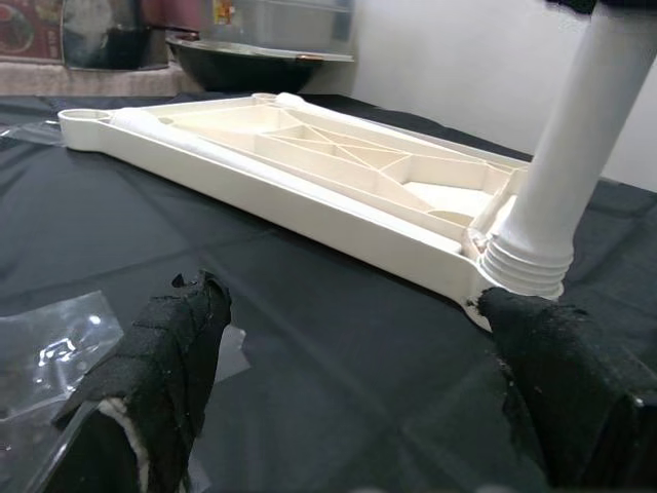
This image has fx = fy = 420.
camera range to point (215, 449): 17.5 cm.
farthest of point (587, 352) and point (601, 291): Point (601, 291).
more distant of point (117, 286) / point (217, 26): Point (217, 26).
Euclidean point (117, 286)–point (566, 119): 28.1 cm.
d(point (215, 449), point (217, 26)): 91.1 cm.
